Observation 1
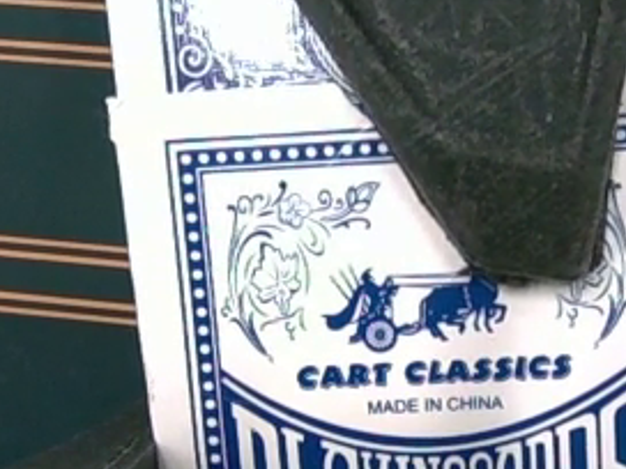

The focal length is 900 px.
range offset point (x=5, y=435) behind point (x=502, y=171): 266mm
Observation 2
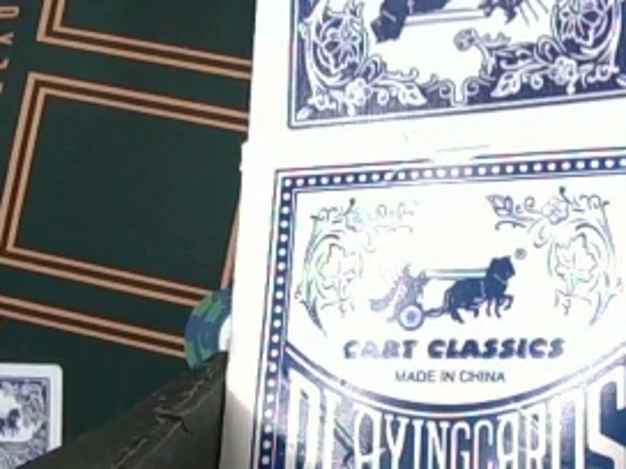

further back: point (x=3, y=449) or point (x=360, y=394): Point (x=3, y=449)
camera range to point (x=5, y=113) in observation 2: 394mm
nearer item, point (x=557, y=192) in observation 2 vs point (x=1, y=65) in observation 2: Point (x=557, y=192) in observation 2
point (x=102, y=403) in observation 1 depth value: 342mm
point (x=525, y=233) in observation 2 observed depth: 116mm
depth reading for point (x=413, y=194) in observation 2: 124mm
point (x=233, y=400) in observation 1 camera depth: 104mm
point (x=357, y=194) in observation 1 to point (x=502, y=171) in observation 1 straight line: 19mm
